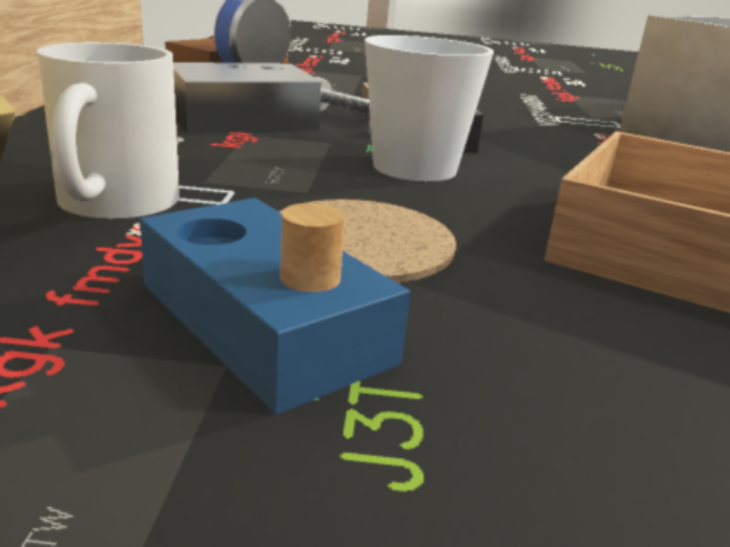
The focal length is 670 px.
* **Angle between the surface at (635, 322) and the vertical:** 90 degrees
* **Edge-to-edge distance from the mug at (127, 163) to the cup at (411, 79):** 5 in
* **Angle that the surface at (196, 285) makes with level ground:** 90 degrees
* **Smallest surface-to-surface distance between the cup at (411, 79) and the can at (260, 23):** 11 in
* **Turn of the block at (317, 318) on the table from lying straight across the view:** 51 degrees
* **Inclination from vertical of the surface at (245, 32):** 0 degrees
